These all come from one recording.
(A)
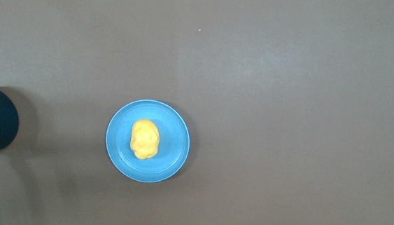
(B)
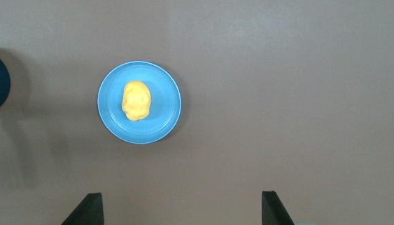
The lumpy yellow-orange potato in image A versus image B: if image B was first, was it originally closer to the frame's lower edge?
No
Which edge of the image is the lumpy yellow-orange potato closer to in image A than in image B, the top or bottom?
Bottom
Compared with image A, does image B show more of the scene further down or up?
Down
